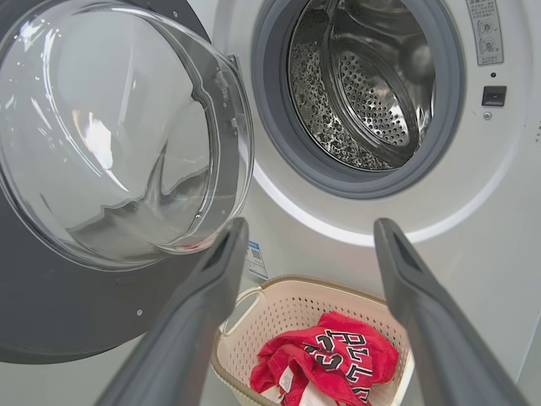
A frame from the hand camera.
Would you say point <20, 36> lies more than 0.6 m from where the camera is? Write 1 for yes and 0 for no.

0

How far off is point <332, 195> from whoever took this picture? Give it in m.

About 0.553 m.

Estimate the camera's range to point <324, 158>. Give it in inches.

It's roughly 21.5 in from the lens.

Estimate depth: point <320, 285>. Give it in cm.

Roughly 59.7 cm.

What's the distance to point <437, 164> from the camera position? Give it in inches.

Looks like 16.3 in.

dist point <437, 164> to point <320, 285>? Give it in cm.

It comes to 30.4 cm.

